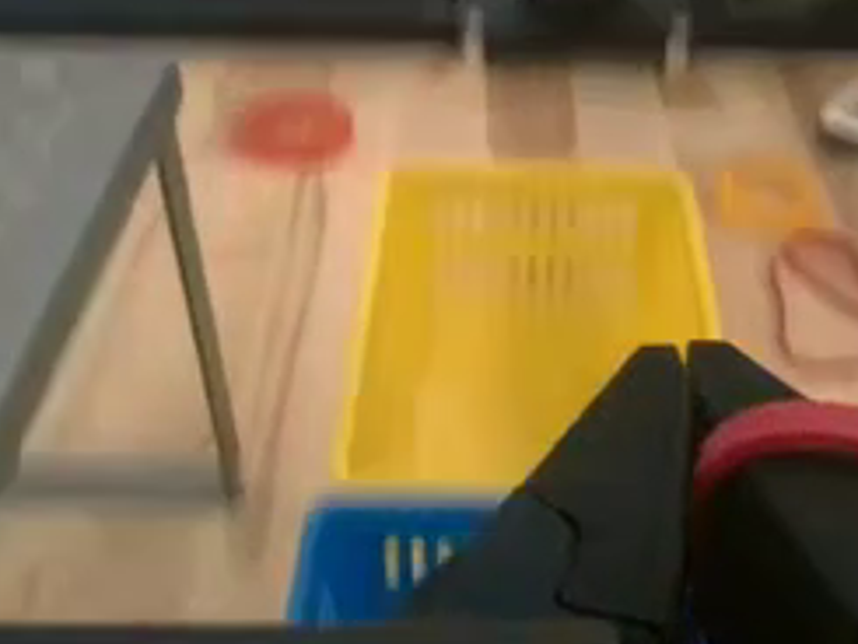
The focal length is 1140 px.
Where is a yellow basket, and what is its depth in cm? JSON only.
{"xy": [537, 260], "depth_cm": 43.6}
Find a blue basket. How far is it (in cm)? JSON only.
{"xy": [376, 540], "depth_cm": 29.6}
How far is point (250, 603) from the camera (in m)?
0.332
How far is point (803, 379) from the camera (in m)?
0.422
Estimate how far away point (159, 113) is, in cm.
27.3
